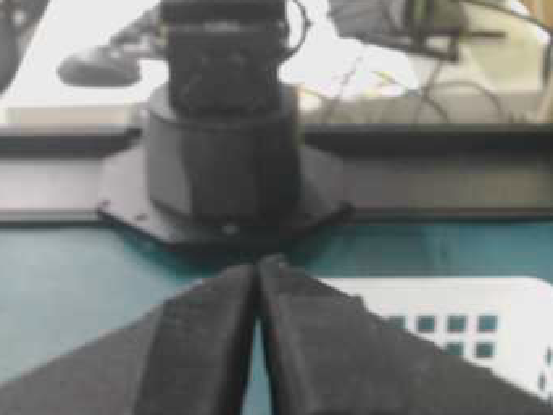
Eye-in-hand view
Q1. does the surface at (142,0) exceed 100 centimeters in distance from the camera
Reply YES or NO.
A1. YES

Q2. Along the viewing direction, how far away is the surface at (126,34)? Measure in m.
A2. roughly 1.253 meters

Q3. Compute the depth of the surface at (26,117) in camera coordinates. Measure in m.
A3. roughly 1.126 meters

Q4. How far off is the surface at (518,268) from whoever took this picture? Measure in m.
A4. roughly 0.767 meters

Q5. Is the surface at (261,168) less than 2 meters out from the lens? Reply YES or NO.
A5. YES

